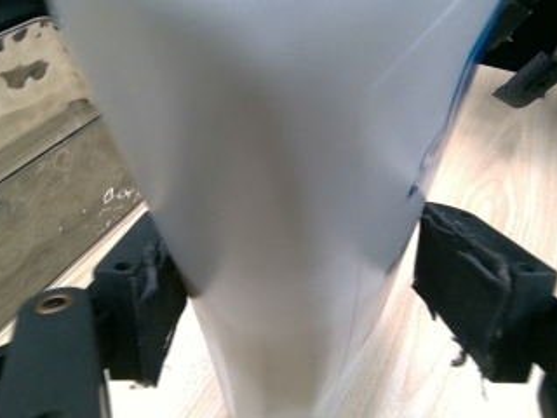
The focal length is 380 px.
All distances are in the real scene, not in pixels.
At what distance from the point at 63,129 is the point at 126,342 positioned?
32.3cm

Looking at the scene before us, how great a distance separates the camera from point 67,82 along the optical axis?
333mm

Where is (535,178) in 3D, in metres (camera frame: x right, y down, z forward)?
(0.188, -0.022, 0.277)

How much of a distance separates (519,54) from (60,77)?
45.5cm

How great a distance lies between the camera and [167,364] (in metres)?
0.196

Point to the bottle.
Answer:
(279,175)

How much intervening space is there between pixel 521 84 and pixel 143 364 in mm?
304

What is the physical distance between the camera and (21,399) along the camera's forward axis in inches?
1.90

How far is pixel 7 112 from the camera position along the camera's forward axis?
0.992 ft

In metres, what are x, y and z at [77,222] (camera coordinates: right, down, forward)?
(-0.120, 0.008, 0.224)

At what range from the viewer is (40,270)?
21.5 centimetres

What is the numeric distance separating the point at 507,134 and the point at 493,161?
1.55 inches

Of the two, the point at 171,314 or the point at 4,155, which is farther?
the point at 4,155

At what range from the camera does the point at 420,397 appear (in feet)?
0.602

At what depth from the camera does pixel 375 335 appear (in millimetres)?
204

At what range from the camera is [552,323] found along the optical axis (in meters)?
0.068

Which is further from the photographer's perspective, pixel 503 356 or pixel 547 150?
pixel 547 150

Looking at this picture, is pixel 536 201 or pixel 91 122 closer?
pixel 91 122
